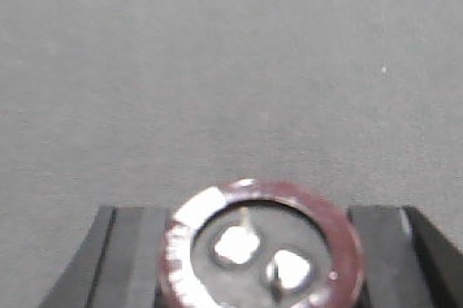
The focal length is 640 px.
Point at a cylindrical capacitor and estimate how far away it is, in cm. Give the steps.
Location: (262, 268)
Edges: (163, 295), (358, 295)
Apparent size = 358 - 163 = 195 px
Real size ≈ 2.6 cm
Distance = focal length × real size / apparent size = 640 × 2.6 / 195 = 8.5 cm
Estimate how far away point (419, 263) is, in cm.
9.4
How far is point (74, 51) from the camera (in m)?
0.48
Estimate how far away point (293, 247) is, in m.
0.09
